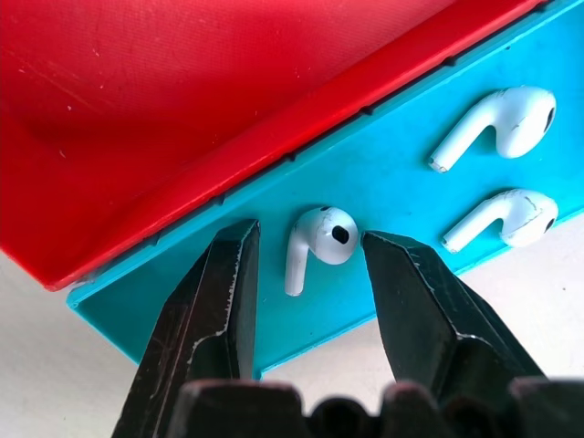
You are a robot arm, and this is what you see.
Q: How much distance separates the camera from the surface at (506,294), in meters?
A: around 0.126 meters
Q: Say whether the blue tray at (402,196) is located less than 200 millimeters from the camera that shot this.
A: yes
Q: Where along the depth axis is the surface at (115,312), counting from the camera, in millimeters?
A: around 83 millimeters
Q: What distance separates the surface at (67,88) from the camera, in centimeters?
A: around 8.6 centimeters
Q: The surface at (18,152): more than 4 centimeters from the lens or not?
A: yes
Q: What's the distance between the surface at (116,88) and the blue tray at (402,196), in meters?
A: around 0.081 meters
